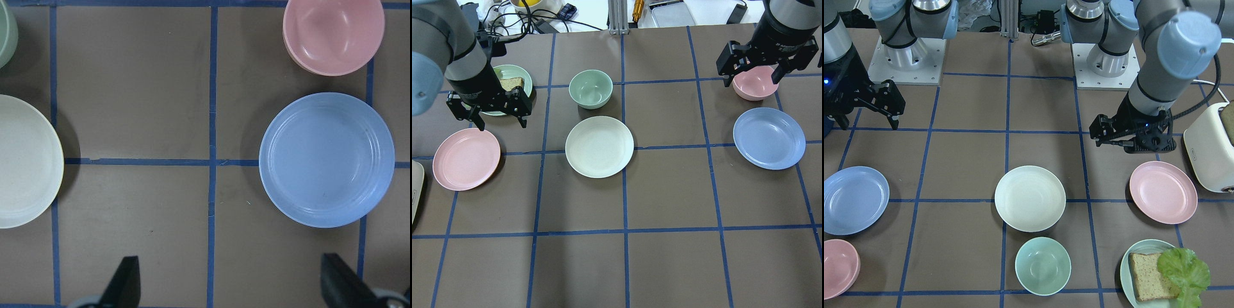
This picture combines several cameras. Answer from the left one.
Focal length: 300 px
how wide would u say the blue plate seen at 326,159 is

0.199 m

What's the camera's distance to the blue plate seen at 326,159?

0.461 m

